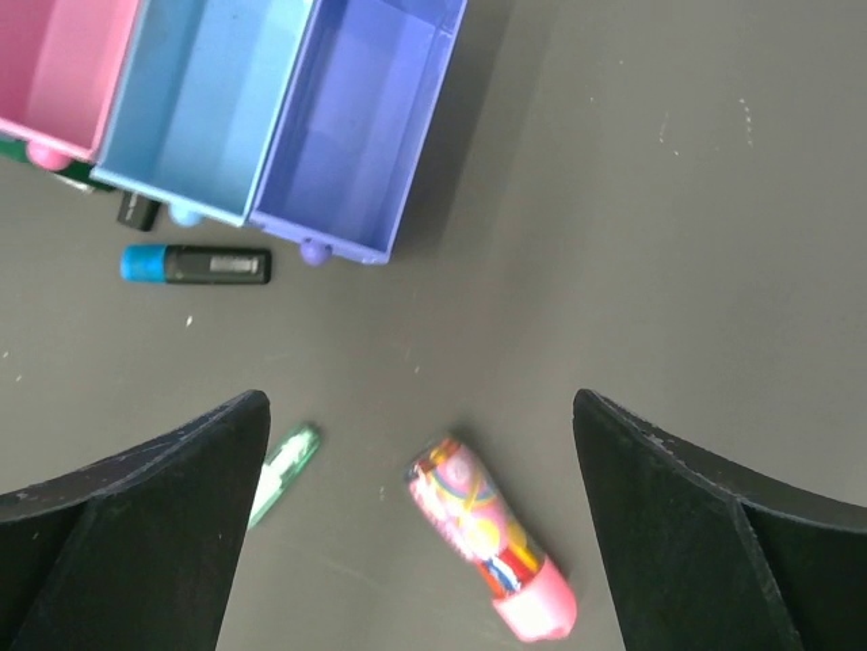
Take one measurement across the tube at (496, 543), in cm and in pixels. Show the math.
Physical size ≈ 3.6 cm
Edges: (471, 562), (521, 525)
Size in pixels = √((521 - 471)² + (562 - 525)²) = 62 px
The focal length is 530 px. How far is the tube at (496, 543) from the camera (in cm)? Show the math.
Depth = focal length · physical size / size in pixels = 530 · 3.6 / 62 = 30.8 cm
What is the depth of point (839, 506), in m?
0.074
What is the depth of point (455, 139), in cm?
34.9
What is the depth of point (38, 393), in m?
0.397
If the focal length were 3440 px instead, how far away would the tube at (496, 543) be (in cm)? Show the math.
Depth = focal length · physical size / size in pixels = 3440 · 3.6 / 62 = 199.7 cm
